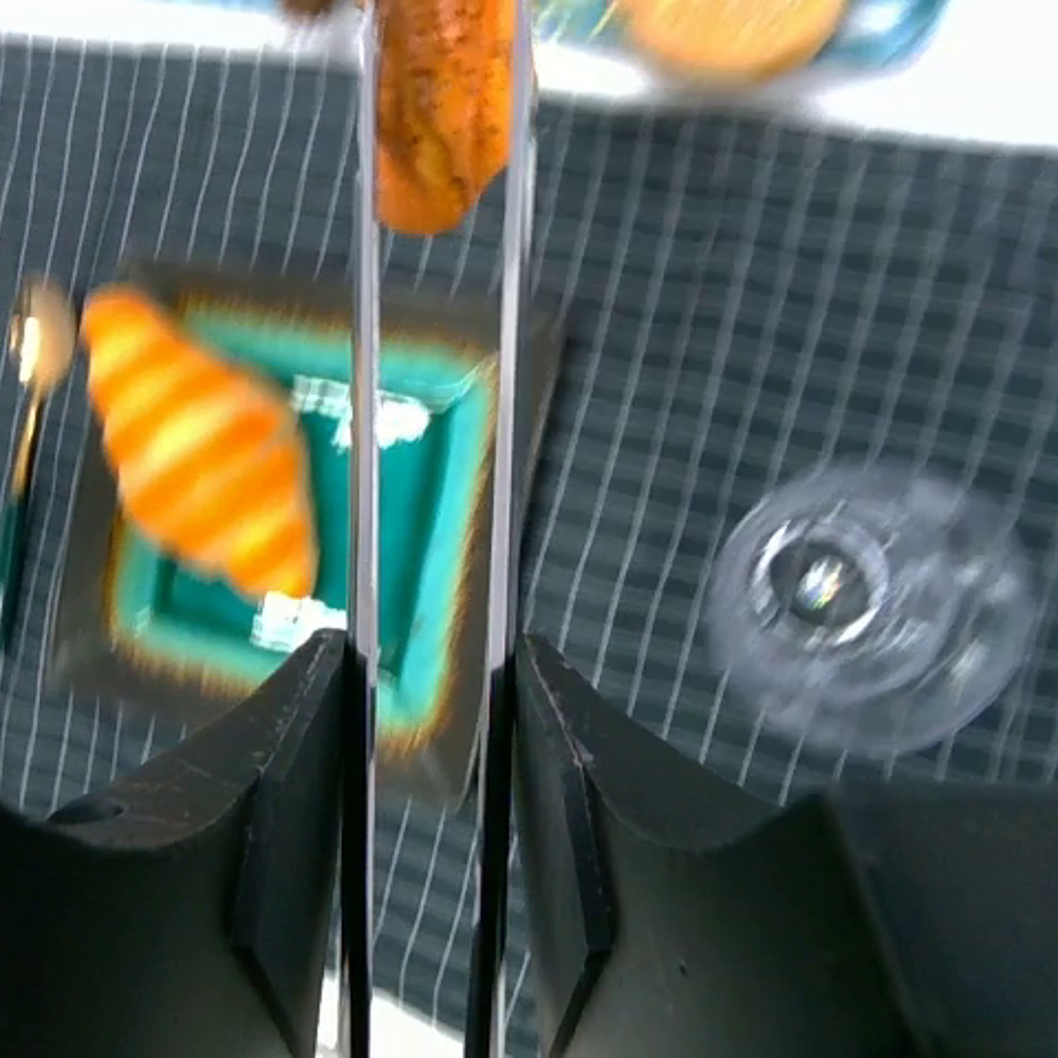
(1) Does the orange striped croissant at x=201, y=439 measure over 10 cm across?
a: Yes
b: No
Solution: b
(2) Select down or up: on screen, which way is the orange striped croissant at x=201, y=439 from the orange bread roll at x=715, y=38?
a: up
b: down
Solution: b
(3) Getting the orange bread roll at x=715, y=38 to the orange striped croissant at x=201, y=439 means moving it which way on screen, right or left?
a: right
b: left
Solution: b
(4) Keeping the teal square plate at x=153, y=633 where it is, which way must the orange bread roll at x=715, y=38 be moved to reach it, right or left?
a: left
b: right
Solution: a
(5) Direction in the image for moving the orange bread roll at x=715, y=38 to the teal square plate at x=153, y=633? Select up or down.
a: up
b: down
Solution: b
